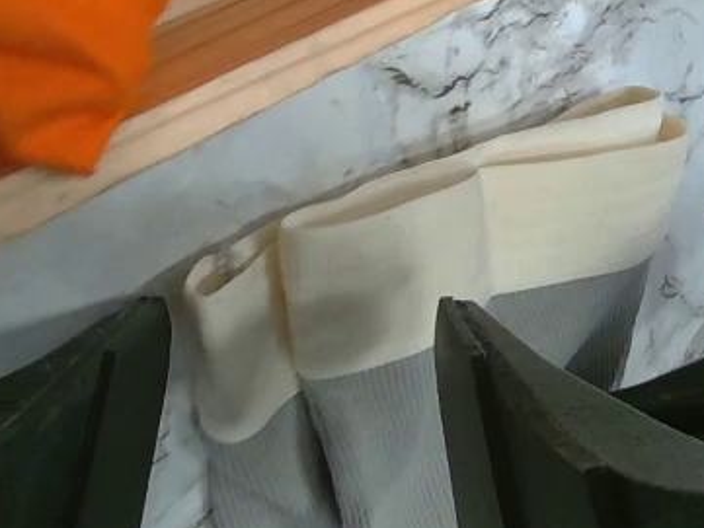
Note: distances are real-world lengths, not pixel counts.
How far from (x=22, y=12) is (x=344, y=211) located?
0.096 m

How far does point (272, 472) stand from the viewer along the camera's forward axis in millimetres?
175

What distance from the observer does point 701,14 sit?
242mm

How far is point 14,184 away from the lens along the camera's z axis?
0.083m

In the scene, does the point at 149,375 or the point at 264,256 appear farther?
the point at 264,256

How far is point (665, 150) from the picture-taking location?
203 millimetres

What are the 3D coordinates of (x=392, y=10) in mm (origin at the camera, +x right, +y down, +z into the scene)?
(6, -36, 107)

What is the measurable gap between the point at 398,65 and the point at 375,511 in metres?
0.104

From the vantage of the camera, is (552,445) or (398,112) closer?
(552,445)

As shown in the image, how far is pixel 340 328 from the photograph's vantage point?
165 mm

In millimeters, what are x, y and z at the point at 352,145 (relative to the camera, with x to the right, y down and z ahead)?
(0, -27, 172)

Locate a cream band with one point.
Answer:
(484,232)

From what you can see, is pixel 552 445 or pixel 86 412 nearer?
pixel 552 445

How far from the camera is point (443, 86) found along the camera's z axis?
0.604ft

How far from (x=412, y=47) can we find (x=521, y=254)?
61 mm

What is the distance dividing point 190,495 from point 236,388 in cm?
3.2

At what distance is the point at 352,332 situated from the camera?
0.167 m

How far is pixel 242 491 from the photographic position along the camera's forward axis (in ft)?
0.574
